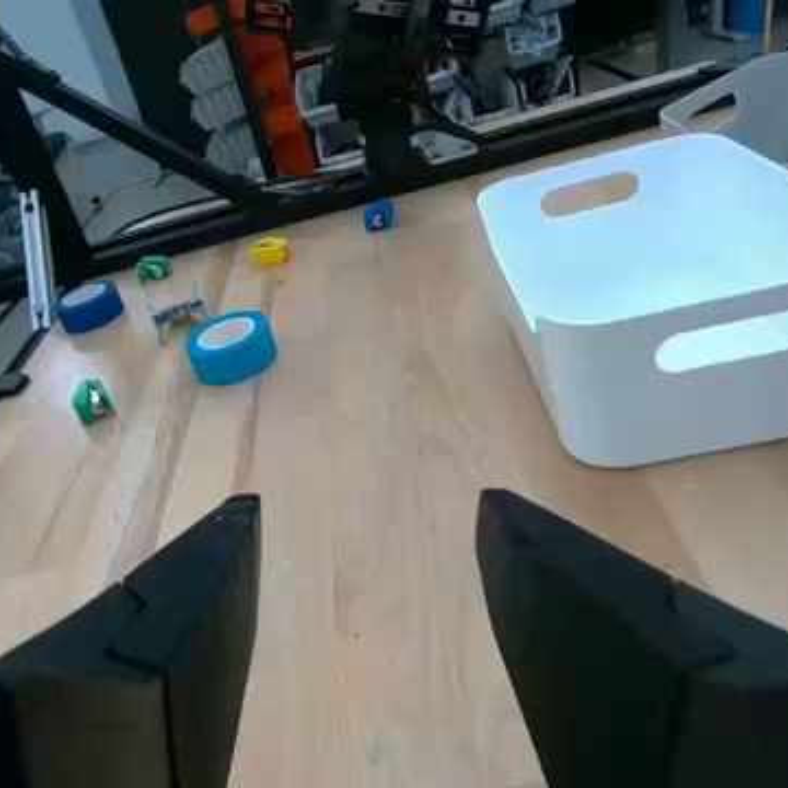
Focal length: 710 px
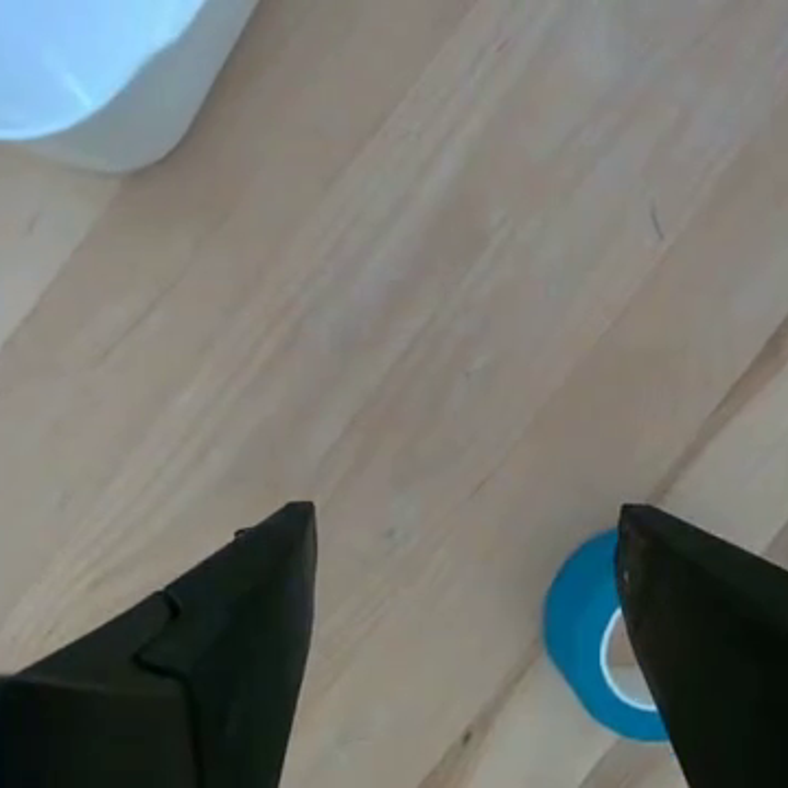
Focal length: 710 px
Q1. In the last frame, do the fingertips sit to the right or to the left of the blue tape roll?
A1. Left.

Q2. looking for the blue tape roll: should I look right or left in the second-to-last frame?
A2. Left.

